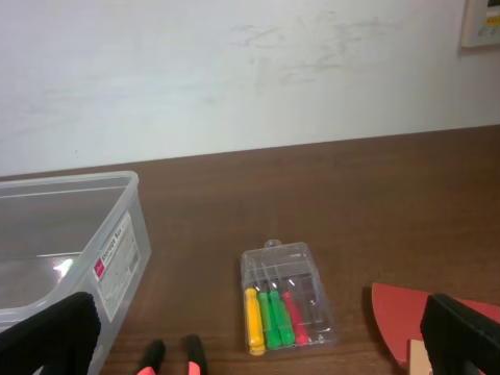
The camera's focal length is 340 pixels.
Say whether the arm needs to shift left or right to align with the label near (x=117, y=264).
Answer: left
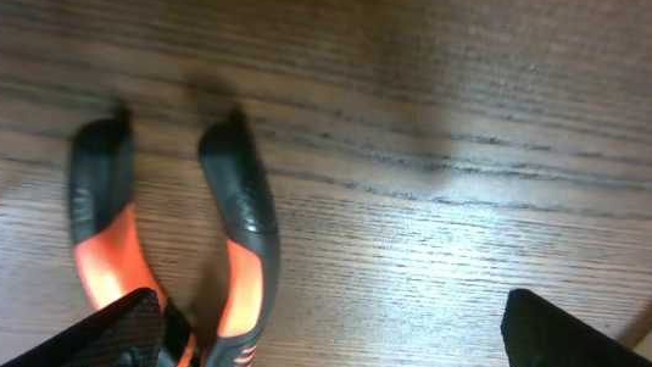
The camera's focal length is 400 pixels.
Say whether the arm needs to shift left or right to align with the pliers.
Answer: left
